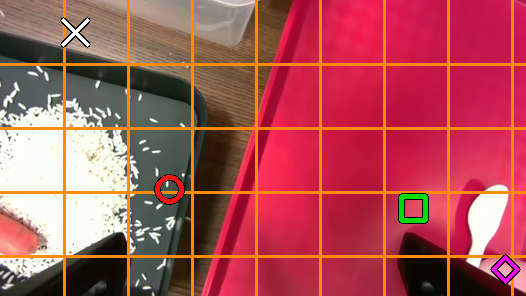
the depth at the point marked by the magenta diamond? 23.3 cm
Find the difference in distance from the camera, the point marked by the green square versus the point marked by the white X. 3.7 cm
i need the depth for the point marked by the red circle 21.6 cm
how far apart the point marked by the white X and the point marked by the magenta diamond 39.7 cm
